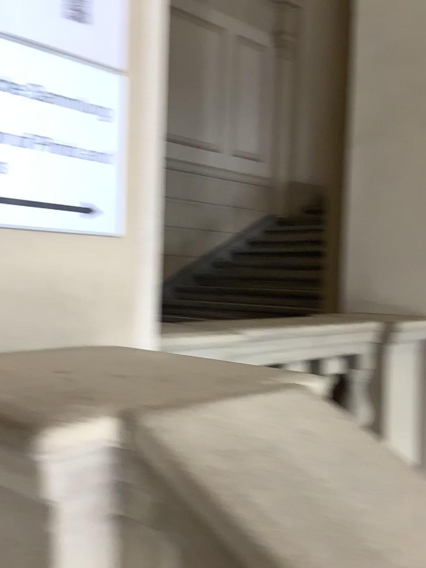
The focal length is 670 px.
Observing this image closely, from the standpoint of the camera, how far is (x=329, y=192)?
10.1ft

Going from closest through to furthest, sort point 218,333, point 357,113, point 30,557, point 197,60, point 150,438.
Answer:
point 150,438 → point 30,557 → point 197,60 → point 218,333 → point 357,113

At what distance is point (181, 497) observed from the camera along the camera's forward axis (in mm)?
582

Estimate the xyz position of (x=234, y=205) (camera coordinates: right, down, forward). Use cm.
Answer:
(5, -17, 146)

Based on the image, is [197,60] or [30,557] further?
[197,60]

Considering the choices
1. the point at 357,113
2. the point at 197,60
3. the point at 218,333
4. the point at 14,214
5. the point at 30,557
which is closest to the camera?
the point at 30,557

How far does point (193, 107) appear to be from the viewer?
4.22ft

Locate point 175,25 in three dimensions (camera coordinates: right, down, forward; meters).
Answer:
(-0.07, -0.48, 1.24)

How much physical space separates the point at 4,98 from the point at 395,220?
2.18 m

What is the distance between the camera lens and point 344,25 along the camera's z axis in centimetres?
305

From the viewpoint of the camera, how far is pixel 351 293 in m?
3.05

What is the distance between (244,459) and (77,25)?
0.85m

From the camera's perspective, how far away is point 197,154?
130 centimetres

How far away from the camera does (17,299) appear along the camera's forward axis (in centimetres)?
115

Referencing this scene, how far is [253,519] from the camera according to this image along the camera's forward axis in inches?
21.1

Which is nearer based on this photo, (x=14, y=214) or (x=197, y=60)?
(x=14, y=214)

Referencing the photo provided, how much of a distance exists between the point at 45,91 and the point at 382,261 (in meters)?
2.13

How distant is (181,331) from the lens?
148cm

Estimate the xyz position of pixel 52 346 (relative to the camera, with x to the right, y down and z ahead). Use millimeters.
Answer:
(-267, 104, 1107)

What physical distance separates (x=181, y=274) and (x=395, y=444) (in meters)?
1.79

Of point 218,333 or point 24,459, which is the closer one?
point 24,459

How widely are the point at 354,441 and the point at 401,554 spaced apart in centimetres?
17

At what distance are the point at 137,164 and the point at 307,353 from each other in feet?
3.19
